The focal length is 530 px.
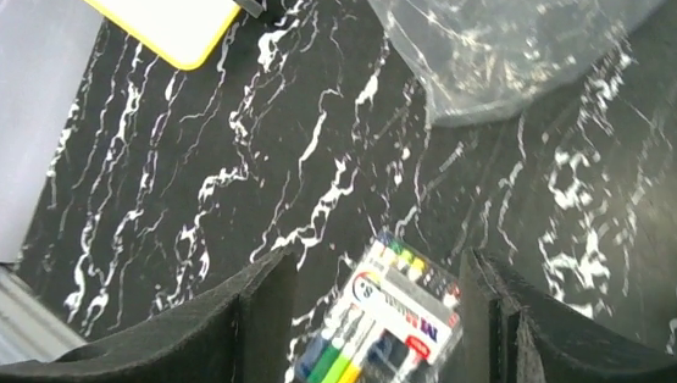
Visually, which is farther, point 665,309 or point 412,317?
point 412,317

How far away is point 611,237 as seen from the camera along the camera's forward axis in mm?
342

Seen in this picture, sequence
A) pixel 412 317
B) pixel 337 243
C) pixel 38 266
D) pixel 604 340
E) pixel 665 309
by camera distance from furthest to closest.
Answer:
pixel 38 266 → pixel 337 243 → pixel 412 317 → pixel 665 309 → pixel 604 340

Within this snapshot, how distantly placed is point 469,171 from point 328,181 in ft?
0.418

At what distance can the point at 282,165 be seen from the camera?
1.630ft

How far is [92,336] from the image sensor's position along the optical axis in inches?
23.63

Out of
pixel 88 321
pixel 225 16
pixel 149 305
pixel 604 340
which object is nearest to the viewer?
pixel 604 340

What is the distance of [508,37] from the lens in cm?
40.0

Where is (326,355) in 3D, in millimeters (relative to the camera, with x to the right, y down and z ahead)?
(-9, 134, 434)

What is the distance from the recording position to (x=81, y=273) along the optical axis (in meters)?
0.623

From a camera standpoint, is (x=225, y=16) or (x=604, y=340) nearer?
(x=604, y=340)

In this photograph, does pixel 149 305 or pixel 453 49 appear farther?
pixel 149 305

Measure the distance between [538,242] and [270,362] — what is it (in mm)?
294

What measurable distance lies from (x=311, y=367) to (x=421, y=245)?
13.6 centimetres

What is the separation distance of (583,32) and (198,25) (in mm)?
348

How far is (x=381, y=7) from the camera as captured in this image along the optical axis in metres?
0.464

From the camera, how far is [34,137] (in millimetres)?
682

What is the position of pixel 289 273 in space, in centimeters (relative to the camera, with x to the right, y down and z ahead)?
(-1.3, 2.2, 14.6)

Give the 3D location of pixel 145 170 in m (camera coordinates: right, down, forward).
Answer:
(-0.201, -0.022, 0.590)

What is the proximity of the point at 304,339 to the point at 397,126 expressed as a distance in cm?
19.9

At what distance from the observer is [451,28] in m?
0.426

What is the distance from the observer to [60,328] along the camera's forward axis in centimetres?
63.0

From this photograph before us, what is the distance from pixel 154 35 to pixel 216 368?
49.9cm
